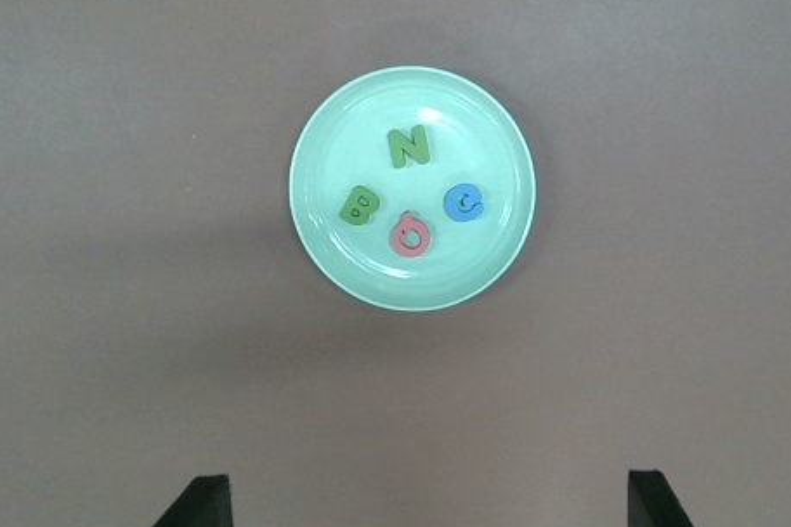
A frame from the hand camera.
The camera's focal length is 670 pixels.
[INFO] end effector lateral offset to the small green letter located at <403, 146>: Left: 4.3 cm
[INFO] measured depth of the small green letter located at <403, 146>: 55.1 cm
